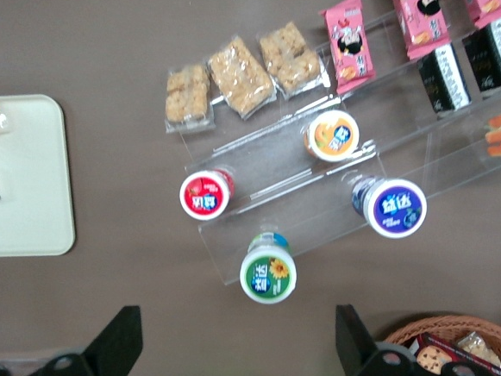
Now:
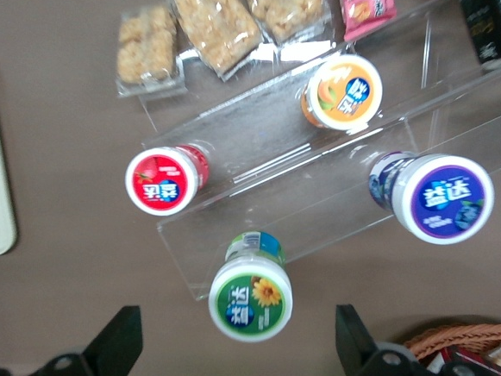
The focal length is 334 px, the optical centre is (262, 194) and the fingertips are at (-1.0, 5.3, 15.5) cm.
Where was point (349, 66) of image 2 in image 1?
[336, 118]
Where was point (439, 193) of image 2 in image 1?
[391, 203]
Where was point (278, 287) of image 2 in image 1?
[287, 265]
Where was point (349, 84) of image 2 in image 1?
[336, 130]
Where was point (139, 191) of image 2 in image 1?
[188, 202]
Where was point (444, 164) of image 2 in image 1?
[394, 184]
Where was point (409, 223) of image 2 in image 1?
[373, 223]
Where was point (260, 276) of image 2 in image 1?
[275, 257]
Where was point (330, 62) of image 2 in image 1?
[324, 114]
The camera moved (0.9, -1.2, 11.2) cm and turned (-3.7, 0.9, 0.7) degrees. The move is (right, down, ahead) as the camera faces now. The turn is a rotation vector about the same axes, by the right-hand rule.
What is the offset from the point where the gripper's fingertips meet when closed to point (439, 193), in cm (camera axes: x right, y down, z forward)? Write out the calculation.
Same point in image 1: (391, 203)
Lens distortion: small
With the camera's turn undone = (391, 203) rotated by (3.7, -0.9, -0.7) degrees = (385, 180)
Shift in x = 385 - 439 = -54 px
Pixels from centre = 385 - 262 = 123 px
Depth = (focal length × move right - pixels from centre × move ahead) / shift = (334 × 0.9 - 123 × 11.2) / (-54) = (300.6 - 1377.6) / (-54) = -1077 / (-54) = 19.9 cm
Right of the camera = (x - centre x) × depth / focal length = (439 - 262) × 19.9 / 334 = 10.5 cm
Down from the camera = (y - centre y) × depth / focal length = (193 - 194) × 19.9 / 334 = -0.1 cm
Offset = (right, down, depth) - fingertips = (10.5, -0.1, 19.9) - (-1.0, 5.3, 15.5) = (11.5, -5.4, 4.4) cm
Between the fingers? no
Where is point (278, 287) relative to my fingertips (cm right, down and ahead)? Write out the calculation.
Same point in image 1: (287, 265)
Lens distortion: small
With the camera's turn undone = (287, 265) rotated by (3.7, -0.9, -0.7) degrees = (282, 242)
Shift in y = 242 - 287 = -45 px
Pixels from centre = 242 - 194 = 48 px
Depth = (focal length × move down - pixels from centre × move ahead) / shift = (334 × (-1.2) - 48 × 11.2) / (-45) = (-400.8 - 537.6) / (-45) = -938.4 / (-45) = 20.9 cm
Right of the camera = (x - centre x) × depth / focal length = (278 - 262) × 20.9 / 334 = 1.0 cm
Down from the camera = (y - centre y) × depth / focal length = (287 - 194) × 20.9 / 334 = 5.8 cm
Offset = (right, down, depth) - fingertips = (1.0, 5.8, 20.9) - (-1.0, 5.3, 15.5) = (2.0, 0.5, 5.4) cm
Between the fingers? no
